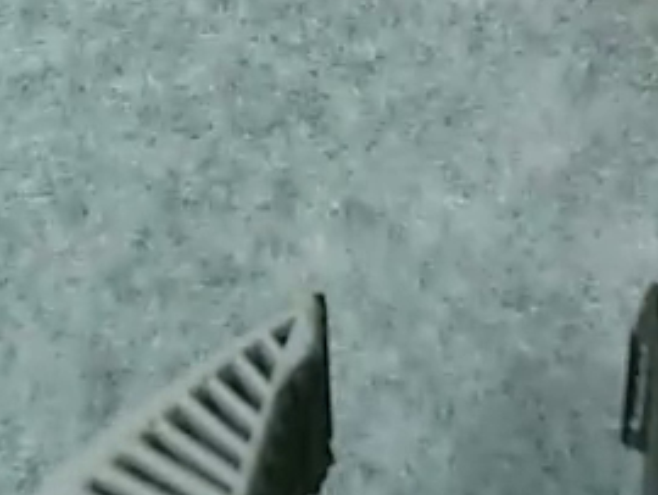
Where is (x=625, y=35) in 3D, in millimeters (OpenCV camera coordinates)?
(54, -38, 194)

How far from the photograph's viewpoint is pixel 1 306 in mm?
193

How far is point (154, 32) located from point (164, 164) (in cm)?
2.9

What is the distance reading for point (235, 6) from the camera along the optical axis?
211 mm

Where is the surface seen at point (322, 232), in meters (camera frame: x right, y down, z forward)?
(-0.001, -0.002, 0.189)

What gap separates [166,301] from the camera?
18.8cm

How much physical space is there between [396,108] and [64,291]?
65 mm

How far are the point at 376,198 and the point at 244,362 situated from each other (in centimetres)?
7.8

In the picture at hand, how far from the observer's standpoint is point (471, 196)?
0.187 m

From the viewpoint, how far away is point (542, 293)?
17.8 centimetres

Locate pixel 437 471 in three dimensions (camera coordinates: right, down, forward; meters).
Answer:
(0.017, 0.034, 0.170)

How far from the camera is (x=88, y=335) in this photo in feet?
0.617

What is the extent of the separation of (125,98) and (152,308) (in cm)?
4.3

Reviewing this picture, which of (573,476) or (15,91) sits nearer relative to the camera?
(573,476)

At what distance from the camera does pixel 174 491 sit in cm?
9.9

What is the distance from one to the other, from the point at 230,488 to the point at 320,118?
4.25 inches

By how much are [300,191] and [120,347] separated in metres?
0.039

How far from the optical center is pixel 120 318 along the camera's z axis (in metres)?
0.188

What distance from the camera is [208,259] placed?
7.49 inches
